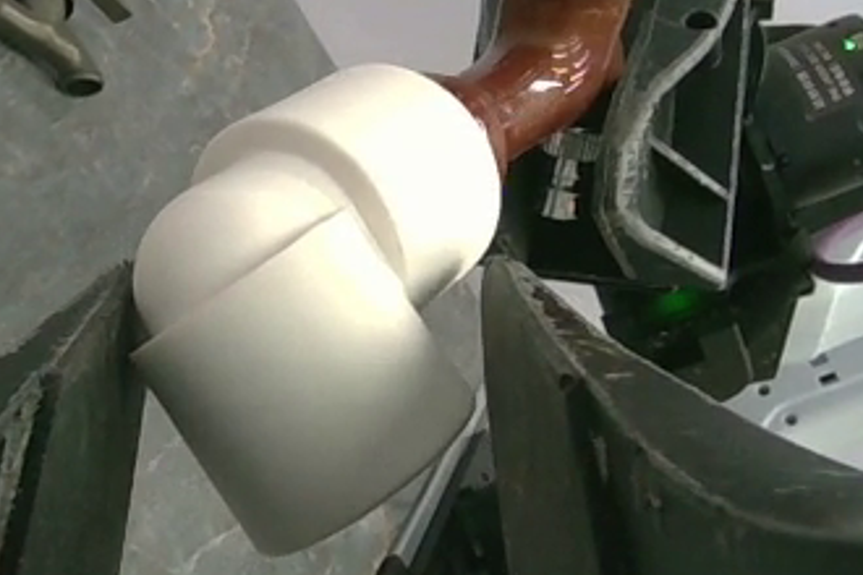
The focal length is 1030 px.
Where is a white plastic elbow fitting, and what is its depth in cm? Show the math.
Location: (341, 205)
Endpoints: (231, 129), (441, 448)
Size in pixels = sqrt((441 - 231)^2 + (448 - 129)^2) = 382 px
Physical size ≈ 5.4 cm
Depth = focal length * physical size / size in pixels = 1030 * 5.4 / 382 = 14.6 cm
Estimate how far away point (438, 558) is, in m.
0.52
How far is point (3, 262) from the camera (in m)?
0.39
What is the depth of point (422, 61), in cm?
83.9
